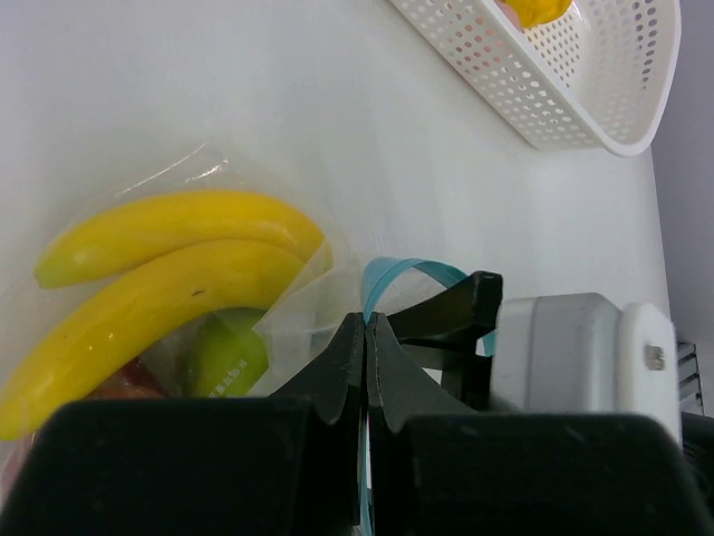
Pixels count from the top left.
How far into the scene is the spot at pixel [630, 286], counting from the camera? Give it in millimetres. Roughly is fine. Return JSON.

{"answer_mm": 537}

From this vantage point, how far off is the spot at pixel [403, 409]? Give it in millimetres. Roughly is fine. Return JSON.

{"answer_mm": 74}

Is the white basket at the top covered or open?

The white basket is open at the top.

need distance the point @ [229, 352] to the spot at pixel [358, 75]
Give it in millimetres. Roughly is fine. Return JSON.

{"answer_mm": 233}

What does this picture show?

A black gripper holds a teal strip over a white table, beside a clear plastic bag of yellow and green produce and near a white basket.

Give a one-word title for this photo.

Gripping

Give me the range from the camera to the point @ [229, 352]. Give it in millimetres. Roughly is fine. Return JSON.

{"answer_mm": 227}

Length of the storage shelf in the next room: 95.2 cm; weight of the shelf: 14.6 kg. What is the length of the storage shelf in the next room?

The storage shelf in the next room is 95.2 cm long.

